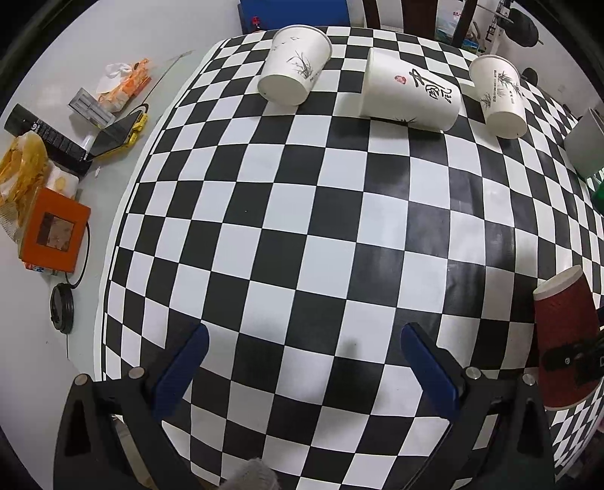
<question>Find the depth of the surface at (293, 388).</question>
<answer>15 centimetres</answer>
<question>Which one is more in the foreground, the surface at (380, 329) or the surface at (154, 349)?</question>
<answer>The surface at (380, 329)</answer>
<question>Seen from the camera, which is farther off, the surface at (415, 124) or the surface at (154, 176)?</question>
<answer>The surface at (154, 176)</answer>
